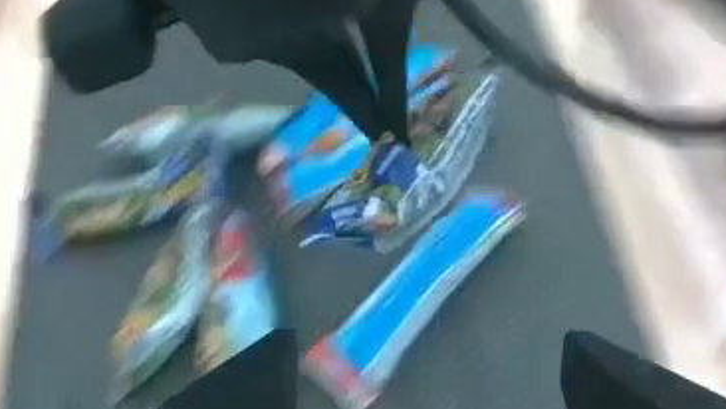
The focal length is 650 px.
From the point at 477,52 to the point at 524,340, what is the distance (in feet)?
0.65

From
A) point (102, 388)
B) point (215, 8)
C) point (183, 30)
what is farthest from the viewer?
point (183, 30)

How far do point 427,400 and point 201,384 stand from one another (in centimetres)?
25.7

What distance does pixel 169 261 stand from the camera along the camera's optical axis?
37.4 centimetres

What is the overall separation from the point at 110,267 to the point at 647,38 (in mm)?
364

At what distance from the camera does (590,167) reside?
1.219 feet

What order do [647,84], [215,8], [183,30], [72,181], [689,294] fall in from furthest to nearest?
[183,30]
[72,181]
[647,84]
[689,294]
[215,8]

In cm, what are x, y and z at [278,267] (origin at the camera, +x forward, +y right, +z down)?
(37.5, -4.9, 3.7)

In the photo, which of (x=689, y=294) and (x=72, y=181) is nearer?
(x=689, y=294)

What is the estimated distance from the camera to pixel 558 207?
36.2 centimetres

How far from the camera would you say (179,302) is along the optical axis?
1.187 feet

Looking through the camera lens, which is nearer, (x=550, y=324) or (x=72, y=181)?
(x=550, y=324)

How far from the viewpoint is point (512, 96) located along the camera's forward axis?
1.334 ft

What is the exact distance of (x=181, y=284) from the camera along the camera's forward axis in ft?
1.20

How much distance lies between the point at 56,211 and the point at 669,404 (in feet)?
1.38

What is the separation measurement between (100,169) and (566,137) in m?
0.30

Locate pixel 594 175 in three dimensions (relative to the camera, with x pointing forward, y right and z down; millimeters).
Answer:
(368, 132, -16)

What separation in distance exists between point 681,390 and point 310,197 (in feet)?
0.99

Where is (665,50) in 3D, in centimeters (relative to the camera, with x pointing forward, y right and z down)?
(40.3, 18.8, -9.5)

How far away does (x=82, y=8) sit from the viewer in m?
0.21

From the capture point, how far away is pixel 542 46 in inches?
16.61

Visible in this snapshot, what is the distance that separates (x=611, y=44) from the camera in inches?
16.25

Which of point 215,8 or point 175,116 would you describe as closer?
point 215,8
